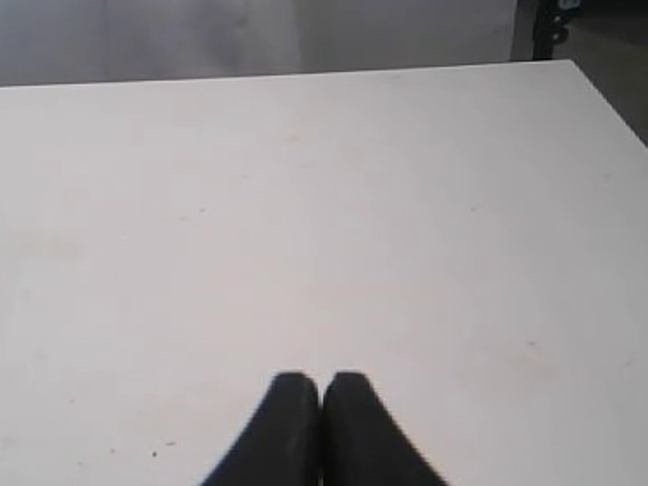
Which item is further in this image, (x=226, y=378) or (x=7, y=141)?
(x=7, y=141)

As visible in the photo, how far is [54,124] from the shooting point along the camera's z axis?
0.615 metres

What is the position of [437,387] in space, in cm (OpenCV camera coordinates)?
(5.2, 6.6, 38.7)

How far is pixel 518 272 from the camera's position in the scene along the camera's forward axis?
459 mm

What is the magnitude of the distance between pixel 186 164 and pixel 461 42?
0.499m

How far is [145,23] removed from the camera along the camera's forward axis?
81.7 cm

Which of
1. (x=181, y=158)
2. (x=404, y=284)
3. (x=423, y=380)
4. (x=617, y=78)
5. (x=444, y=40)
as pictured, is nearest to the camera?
(x=423, y=380)

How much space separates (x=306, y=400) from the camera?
0.106 meters

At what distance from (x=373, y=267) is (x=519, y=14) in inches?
23.89

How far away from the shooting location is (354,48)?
3.060ft

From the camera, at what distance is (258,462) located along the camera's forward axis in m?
0.089

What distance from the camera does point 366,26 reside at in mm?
922

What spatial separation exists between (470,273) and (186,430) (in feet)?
0.586

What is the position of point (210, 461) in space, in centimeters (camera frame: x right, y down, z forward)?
(-4.7, 9.1, 35.1)

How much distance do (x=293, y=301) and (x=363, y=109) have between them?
0.237 m

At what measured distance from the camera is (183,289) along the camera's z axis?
44.9cm

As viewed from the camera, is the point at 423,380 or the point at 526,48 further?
the point at 526,48

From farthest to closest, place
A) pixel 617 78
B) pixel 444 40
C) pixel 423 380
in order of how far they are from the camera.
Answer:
pixel 617 78 → pixel 444 40 → pixel 423 380

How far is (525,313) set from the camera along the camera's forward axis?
43.0cm

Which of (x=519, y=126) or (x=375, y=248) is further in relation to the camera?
(x=519, y=126)

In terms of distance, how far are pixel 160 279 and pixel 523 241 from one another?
205 millimetres

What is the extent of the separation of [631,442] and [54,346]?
0.878 ft

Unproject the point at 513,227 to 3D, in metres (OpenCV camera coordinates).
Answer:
(0.110, -0.009, 0.496)
